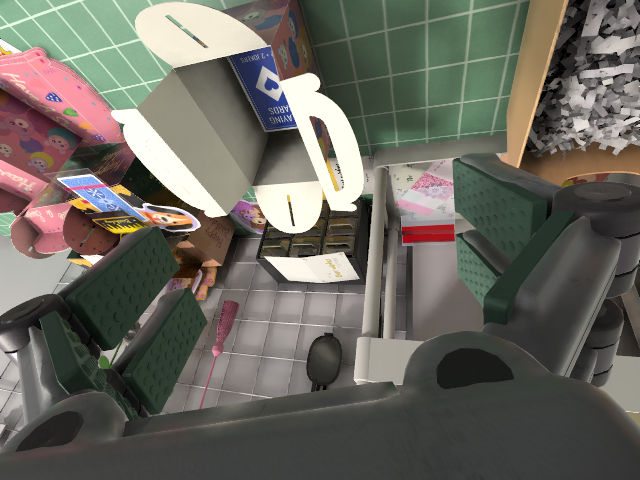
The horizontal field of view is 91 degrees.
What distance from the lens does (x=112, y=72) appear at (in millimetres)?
335

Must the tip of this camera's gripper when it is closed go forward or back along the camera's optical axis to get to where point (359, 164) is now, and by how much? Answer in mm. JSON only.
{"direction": "forward", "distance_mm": 100}

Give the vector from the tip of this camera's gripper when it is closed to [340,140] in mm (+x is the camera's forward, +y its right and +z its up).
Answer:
(85, 16, 72)

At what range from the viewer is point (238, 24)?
184 mm

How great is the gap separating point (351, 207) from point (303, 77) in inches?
4.76

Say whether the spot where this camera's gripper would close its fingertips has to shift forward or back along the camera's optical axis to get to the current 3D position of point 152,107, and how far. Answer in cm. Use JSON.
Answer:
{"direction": "forward", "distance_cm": 9.8}

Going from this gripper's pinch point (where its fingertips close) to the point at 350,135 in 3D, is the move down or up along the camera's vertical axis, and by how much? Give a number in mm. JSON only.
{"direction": "up", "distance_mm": 73}

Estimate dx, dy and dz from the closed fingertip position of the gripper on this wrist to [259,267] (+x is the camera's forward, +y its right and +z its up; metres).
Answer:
(0.413, -0.101, -0.043)

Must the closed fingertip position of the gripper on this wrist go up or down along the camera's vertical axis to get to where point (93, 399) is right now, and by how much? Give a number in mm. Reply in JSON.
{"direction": "down", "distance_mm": 20}

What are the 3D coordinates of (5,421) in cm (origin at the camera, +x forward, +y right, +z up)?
(51.7, -51.4, -29.7)

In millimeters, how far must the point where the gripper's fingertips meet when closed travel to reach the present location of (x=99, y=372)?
78

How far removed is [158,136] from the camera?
0.238 m

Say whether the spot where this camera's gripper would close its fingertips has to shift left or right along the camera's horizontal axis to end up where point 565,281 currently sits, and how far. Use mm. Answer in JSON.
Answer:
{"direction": "right", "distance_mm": 43}

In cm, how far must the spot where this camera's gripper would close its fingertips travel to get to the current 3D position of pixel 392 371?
15.6

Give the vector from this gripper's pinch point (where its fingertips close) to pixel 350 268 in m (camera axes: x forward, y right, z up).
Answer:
(0.291, 0.043, -0.033)

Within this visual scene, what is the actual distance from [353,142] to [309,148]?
0.032 m

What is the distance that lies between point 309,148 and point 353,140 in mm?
33

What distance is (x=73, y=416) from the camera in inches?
1.77

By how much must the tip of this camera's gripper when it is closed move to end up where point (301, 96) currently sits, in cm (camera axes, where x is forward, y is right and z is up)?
(6.1, -0.9, 9.1)

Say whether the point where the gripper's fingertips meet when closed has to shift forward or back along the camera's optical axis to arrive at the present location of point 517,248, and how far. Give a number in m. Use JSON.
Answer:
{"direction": "back", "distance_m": 0.049}
